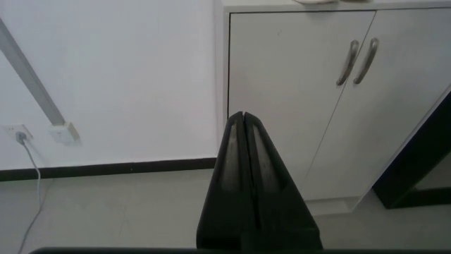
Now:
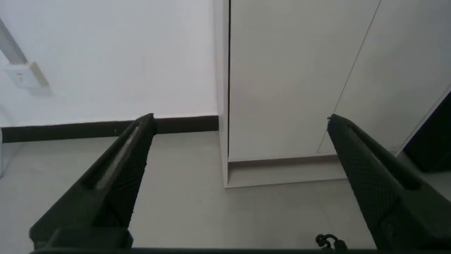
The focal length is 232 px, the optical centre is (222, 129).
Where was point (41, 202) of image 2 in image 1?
[75, 234]
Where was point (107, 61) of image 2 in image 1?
[128, 121]
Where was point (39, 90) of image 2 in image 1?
[71, 142]
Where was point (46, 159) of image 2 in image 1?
[75, 194]
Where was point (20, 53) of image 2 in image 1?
[61, 117]
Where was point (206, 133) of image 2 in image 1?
[207, 171]
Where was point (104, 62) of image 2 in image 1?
[126, 122]
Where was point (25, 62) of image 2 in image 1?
[64, 123]
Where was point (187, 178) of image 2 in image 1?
[191, 212]
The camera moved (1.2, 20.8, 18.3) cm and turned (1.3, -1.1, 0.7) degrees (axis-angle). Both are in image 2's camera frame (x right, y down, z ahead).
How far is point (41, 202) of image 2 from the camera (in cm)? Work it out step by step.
Match in image 1: (75, 234)
Lens distortion: small
With the camera's turn undone = (75, 234) rotated by (-1.3, 1.1, -0.7) degrees = (81, 241)
Disparity in x = 81 - 41 = 40 px
Pixels from centre = 81 - 222 = -141 px
Depth = (focal length * move right - pixels from centre * move ahead) / disparity = (232 * 1.2 - (-141) * 18.3) / 40 = (278.4 - (-2580.3)) / 40 = 2858.7 / 40 = 71.5 cm
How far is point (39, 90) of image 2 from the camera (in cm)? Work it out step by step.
Match in image 1: (71, 142)
Lens distortion: small
With the camera's turn undone = (71, 142) rotated by (-1.3, 1.1, -0.7) degrees = (77, 149)
Disparity in y = 149 - 90 = 59 px
Pixels from centre = 149 - 129 = 20 px
Depth = (focal length * move down - pixels from centre * move ahead) / disparity = (232 * 20.8 - 20 * 18.3) / 59 = (4825.6 - 366) / 59 = 4459.6 / 59 = 75.6 cm
